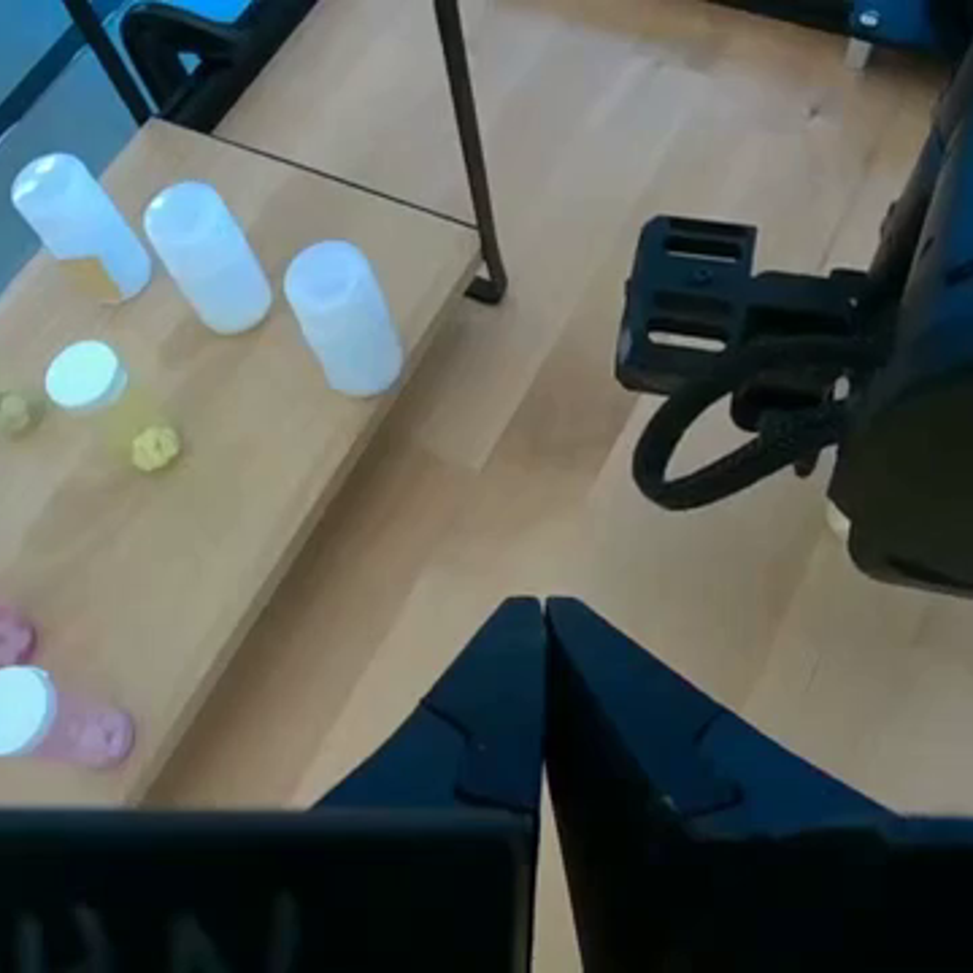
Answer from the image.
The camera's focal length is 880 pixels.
| width of the bottle at (66, 206) in scene | 32 mm |
